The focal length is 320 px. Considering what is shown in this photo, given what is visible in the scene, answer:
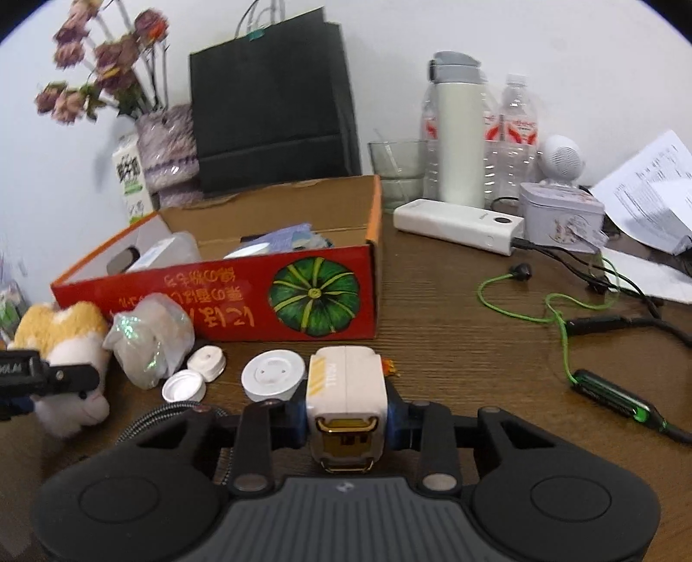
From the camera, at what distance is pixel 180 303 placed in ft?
0.707

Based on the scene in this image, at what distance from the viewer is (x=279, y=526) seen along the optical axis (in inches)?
1.71

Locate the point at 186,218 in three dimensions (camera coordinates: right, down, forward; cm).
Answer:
(-23.6, -13.6, 41.7)

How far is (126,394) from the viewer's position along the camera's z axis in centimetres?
19.6

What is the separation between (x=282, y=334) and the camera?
0.738ft

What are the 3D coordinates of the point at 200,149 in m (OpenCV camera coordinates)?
(-0.245, -0.270, 0.446)

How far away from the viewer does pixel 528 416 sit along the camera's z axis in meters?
0.151

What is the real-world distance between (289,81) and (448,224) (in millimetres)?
305

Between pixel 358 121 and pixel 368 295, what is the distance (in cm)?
42.4

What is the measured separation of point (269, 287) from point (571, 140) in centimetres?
51.7

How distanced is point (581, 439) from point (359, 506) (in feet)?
0.499

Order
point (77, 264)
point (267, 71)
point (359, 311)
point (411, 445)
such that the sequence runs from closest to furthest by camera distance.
point (411, 445), point (359, 311), point (77, 264), point (267, 71)

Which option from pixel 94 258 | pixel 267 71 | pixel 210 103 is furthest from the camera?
pixel 210 103

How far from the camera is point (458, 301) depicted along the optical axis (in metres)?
0.251

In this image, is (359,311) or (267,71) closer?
(359,311)

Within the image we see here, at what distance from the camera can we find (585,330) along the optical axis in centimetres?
19.2

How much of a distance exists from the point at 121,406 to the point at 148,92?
0.542 meters

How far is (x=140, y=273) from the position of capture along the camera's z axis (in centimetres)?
20.1

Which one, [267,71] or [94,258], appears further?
[267,71]

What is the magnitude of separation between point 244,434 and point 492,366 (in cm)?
16.4

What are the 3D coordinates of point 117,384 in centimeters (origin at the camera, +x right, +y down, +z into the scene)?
(-18.3, 5.9, 20.4)

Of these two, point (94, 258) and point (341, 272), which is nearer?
point (341, 272)

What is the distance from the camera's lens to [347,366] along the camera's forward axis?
12.3cm
